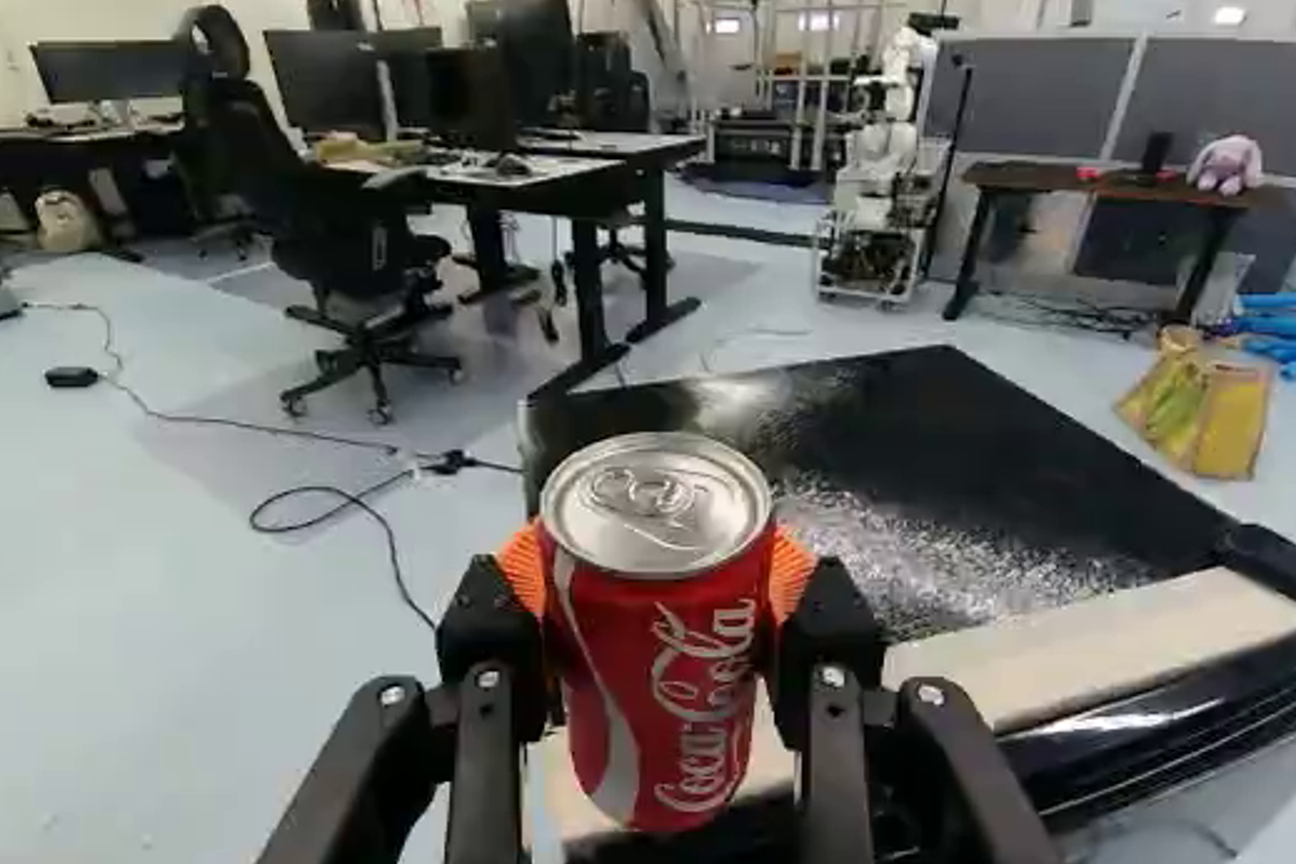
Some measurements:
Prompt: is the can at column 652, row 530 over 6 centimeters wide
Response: Nope.

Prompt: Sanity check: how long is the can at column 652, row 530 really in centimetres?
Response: Approx. 11.2 centimeters.

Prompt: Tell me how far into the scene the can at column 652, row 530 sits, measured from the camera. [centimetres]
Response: Approx. 12.9 centimeters.

